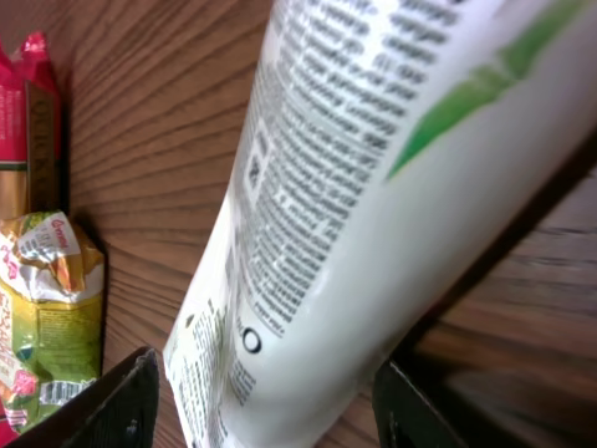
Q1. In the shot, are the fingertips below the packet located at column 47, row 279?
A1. Yes.

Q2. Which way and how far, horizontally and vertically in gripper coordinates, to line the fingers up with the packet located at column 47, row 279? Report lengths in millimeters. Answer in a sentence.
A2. Aligning the claw with the packet located at column 47, row 279 in the tool frame takes 109mm to the left and 38mm down.

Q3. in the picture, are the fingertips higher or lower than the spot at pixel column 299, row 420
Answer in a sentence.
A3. In the picture, the fingertips appear higher than the spot at pixel column 299, row 420.

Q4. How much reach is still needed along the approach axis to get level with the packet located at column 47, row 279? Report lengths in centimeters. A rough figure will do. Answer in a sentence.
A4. For the fingertips to be even with the packet located at column 47, row 279, the arm must advance 10cm.

